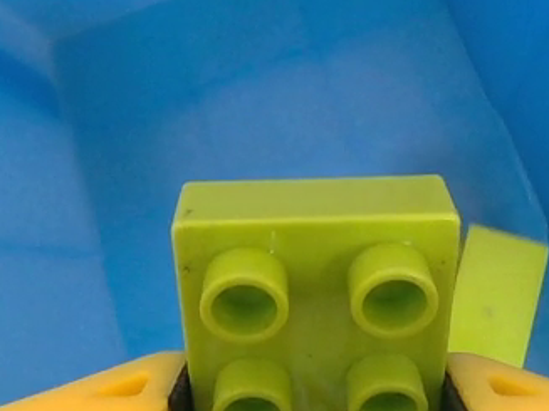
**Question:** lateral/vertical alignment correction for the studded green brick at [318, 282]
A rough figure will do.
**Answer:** Correction is 0 mm right and 24 mm up.

